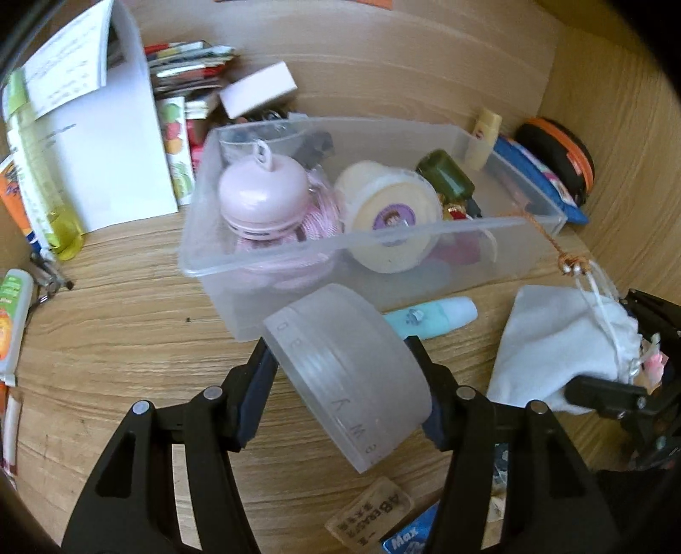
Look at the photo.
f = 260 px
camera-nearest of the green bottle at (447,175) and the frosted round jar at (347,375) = frosted round jar
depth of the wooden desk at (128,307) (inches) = 5.7
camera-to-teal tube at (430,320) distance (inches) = 6.1
